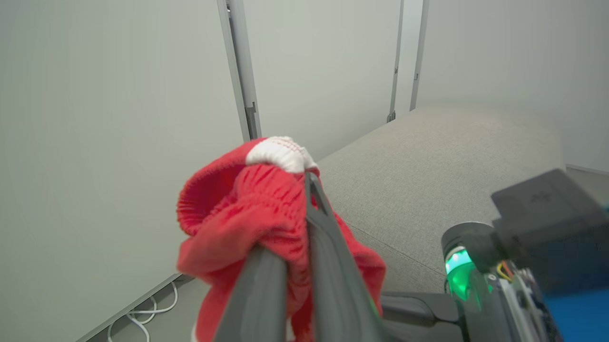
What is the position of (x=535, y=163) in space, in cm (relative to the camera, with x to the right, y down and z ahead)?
(56.3, 0.0, 54.2)

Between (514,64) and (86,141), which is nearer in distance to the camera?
(86,141)

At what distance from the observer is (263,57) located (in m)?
0.71

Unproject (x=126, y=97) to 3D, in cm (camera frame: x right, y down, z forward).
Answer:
(-38.0, -14.3, 48.5)

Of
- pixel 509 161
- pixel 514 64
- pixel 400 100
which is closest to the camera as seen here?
pixel 509 161

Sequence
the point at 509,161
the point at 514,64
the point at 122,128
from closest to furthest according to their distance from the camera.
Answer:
the point at 122,128, the point at 509,161, the point at 514,64

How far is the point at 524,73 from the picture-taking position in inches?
39.21

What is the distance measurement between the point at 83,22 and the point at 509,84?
152.6 cm

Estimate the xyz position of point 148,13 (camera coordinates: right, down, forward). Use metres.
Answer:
(-0.329, -0.319, 0.474)

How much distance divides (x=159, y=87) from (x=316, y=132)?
2.040 ft

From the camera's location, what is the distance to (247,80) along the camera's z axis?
0.70 m

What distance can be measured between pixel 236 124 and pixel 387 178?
46.3cm

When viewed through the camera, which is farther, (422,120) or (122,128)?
(422,120)

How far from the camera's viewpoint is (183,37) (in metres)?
0.54

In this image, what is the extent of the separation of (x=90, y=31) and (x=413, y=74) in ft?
4.93

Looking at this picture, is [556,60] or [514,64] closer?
[556,60]

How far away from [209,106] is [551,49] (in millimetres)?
1351

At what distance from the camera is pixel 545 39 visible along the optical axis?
0.90 metres

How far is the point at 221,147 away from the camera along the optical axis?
2.257 feet

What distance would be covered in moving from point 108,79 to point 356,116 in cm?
103.5

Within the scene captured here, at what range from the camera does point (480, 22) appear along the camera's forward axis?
104.7 cm

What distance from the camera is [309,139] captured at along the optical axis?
991 mm

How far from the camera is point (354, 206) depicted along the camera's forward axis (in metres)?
0.47
